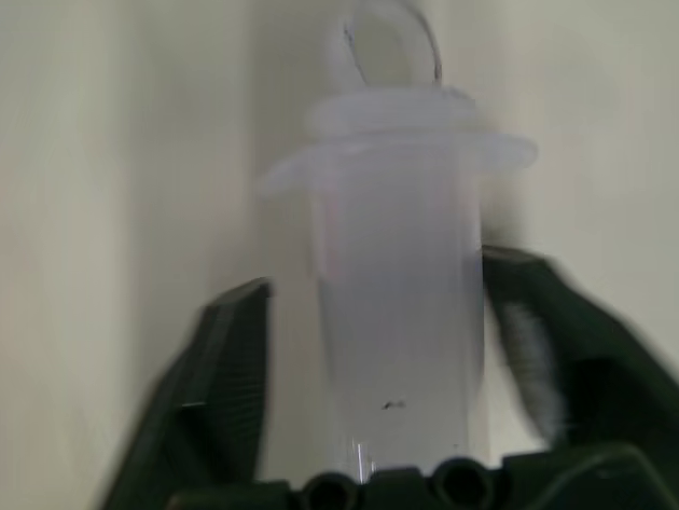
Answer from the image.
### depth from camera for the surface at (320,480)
Approx. 2.5 in

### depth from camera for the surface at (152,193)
Approx. 4.9 in

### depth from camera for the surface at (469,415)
Approx. 3.6 in

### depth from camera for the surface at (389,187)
Approx. 3.3 in

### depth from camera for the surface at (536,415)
Approx. 3.0 in

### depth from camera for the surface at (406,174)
Approx. 3.2 in

